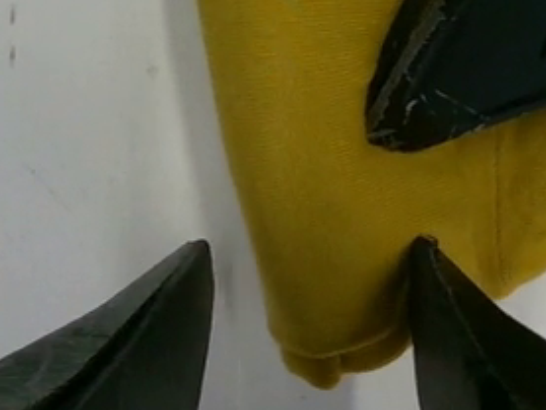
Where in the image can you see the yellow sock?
(310,101)

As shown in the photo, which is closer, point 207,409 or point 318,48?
point 318,48

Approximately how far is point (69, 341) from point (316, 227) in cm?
5.8

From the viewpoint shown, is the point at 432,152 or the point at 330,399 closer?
the point at 432,152

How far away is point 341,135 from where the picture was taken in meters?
0.141

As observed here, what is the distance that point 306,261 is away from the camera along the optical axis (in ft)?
0.484

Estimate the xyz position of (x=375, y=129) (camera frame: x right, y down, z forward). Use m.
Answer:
(0.019, -0.014, 0.141)

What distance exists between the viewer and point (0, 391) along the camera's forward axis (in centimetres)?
8.4

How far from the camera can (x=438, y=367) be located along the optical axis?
0.111 meters

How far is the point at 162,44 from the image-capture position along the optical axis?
160mm

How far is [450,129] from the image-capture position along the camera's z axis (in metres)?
0.139

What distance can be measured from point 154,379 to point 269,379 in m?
0.078

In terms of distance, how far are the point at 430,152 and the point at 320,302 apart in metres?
0.037

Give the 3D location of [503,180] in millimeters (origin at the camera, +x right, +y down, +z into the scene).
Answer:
(50, -5, 165)

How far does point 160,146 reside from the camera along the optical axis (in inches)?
6.54

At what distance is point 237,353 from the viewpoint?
0.599ft

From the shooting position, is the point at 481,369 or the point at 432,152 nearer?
the point at 481,369

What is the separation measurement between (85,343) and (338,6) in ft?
0.231
